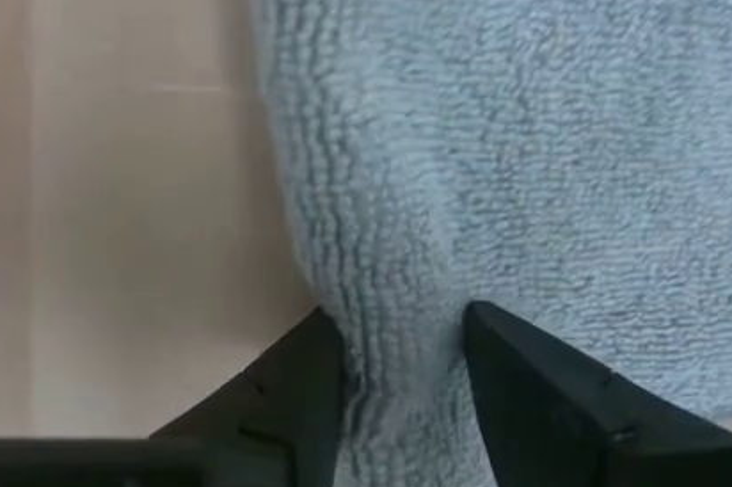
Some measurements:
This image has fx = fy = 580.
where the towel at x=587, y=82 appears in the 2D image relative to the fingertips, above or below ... above
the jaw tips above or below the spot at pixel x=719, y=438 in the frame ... above
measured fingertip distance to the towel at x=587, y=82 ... 5.6 cm
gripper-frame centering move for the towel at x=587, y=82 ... right 3.4 cm, up 4.2 cm
